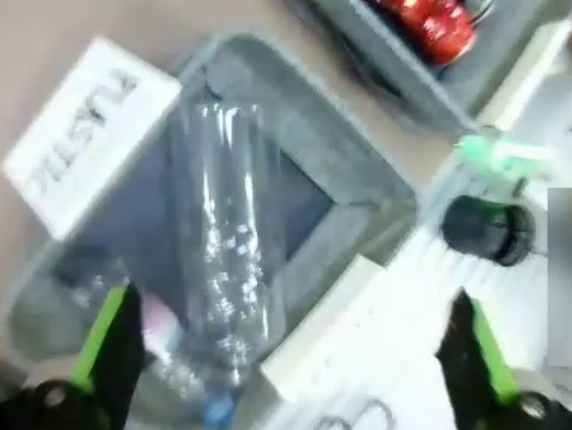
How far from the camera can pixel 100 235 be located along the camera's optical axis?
0.368 m

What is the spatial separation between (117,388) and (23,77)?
302 millimetres

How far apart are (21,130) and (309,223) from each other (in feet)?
0.751

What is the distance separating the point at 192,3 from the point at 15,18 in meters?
0.134

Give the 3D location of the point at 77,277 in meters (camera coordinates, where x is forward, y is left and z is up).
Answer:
(0.361, 0.145, -0.045)

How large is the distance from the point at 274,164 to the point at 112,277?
0.484 feet

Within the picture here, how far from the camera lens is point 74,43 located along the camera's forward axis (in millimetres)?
358

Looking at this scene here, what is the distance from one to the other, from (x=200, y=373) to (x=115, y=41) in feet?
0.841

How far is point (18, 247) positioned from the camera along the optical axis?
0.349 m

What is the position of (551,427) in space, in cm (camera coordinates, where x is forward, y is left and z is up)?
(9.1, -5.1, -4.1)

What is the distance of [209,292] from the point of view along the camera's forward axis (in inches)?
15.84

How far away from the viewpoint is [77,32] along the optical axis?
0.357 meters

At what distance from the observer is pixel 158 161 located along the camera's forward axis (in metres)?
0.381

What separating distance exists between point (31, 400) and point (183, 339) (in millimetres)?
313

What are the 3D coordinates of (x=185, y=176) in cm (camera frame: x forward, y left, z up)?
(38.6, 7.2, 2.8)

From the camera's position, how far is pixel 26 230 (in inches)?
13.84

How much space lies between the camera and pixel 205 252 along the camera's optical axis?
398 millimetres

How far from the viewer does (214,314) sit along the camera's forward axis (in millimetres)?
404
